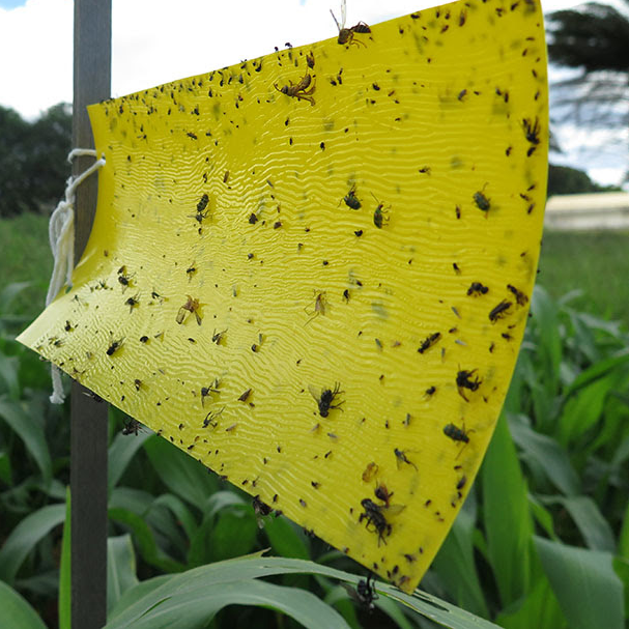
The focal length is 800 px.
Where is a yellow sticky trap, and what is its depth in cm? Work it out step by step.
Location: (326, 266)
Endpoints: (227, 478), (447, 5)
Span in pixels = √((447 − 227)² + (478 − 5)²) = 522 px
Physical span ≈ 14.9 cm
Distance = focal length × physical span ÷ span in pixels = 800 × 14.9 ÷ 522 = 22.8 cm
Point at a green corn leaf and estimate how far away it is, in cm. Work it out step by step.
Location: (262, 569)
Endpoints: (129, 591), (492, 625)
Span in pixels = √((492 − 129)² + (625 − 591)²) = 365 px
Physical span ≈ 13.7 cm
Distance = focal length × physical span ÷ span in pixels = 800 × 13.7 ÷ 365 = 30.0 cm
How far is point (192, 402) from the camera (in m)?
0.26
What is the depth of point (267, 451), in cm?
23.4
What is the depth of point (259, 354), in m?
0.25
